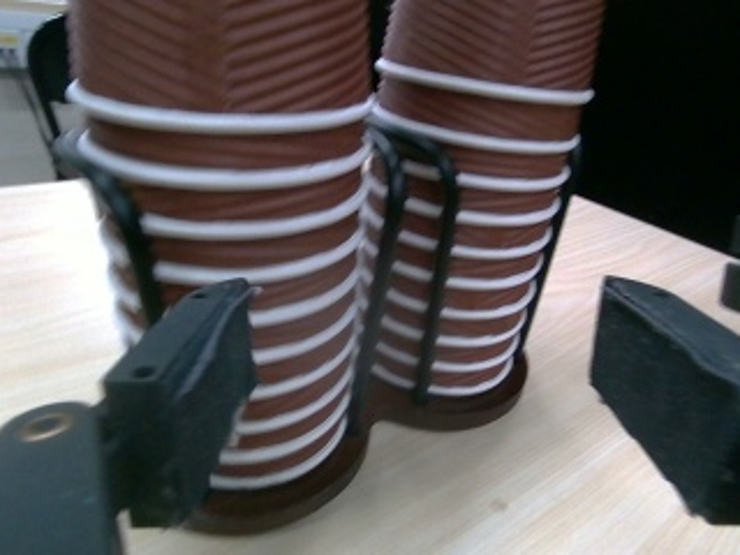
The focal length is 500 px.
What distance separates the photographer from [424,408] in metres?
0.23

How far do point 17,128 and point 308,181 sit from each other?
5.014 ft

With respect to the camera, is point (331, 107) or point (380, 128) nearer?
point (331, 107)

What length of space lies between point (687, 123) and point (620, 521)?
1.05 m

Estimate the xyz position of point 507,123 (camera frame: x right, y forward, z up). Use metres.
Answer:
(0.050, 0.183, 0.056)

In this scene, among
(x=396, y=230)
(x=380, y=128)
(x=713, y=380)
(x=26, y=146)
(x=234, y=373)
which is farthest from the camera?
(x=26, y=146)

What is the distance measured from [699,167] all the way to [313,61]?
112.9cm

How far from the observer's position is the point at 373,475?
210 millimetres

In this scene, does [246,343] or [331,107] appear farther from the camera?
[331,107]

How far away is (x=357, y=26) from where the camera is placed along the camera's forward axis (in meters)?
0.14

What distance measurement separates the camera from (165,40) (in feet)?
0.37

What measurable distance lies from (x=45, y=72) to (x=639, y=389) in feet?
3.63

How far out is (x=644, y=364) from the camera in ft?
0.28

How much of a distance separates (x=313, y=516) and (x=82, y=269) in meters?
0.24

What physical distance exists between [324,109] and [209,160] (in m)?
0.03

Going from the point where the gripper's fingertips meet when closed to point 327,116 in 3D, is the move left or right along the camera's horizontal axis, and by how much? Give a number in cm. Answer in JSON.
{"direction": "left", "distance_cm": 2.2}

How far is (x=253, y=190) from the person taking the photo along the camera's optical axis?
0.431 ft

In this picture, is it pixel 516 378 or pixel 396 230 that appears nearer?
pixel 396 230

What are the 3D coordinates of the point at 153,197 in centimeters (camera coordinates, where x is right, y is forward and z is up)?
(-5.5, 12.9, 2.0)

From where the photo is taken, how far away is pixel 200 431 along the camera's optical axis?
0.08m

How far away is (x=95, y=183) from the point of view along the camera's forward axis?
0.12m

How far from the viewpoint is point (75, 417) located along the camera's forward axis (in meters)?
0.07

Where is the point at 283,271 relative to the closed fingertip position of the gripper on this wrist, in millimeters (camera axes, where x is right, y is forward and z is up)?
(-36, 31, 9)

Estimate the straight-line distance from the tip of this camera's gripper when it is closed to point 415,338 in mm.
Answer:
112

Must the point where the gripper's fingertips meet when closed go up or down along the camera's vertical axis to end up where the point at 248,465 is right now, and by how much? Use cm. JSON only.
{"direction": "down", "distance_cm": 5.9}

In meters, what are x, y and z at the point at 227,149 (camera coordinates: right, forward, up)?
(-0.035, 0.124, 0.032)

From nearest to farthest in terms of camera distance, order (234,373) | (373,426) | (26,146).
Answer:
(234,373), (373,426), (26,146)
